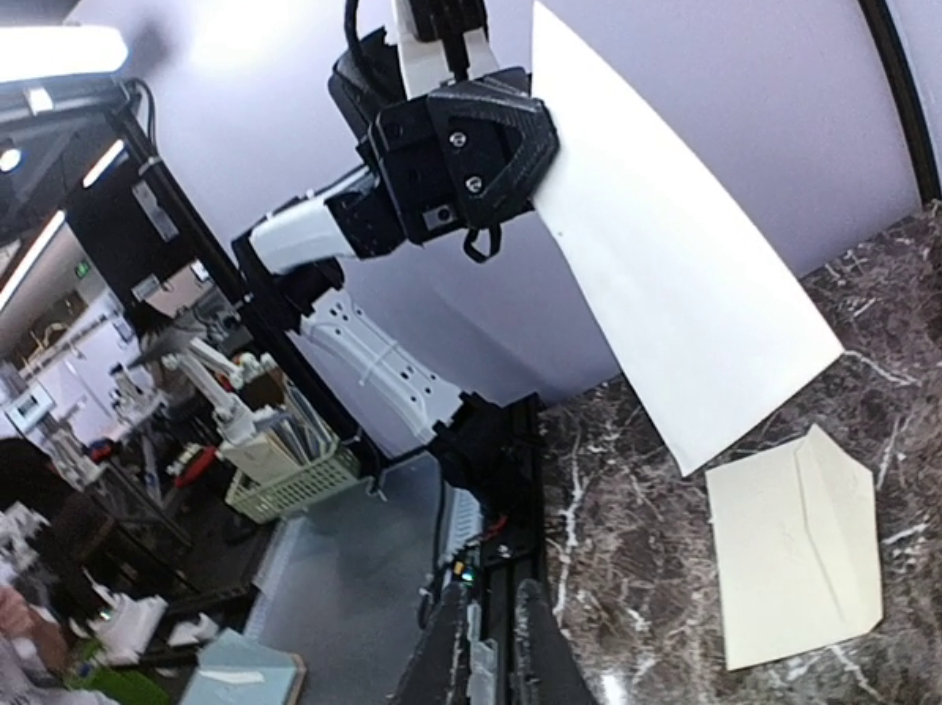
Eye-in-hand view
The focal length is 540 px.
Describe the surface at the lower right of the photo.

It is a dark brown marble-patterned surface with pale veins.

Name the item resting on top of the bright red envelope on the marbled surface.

The envelope is cream, not red.

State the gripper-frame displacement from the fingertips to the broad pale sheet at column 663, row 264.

Right by 4.6 cm, up by 4.2 cm, forward by 7.2 cm

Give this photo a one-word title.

Robotics

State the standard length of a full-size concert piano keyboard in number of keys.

A standard full-size piano keyboard has 88 keys.

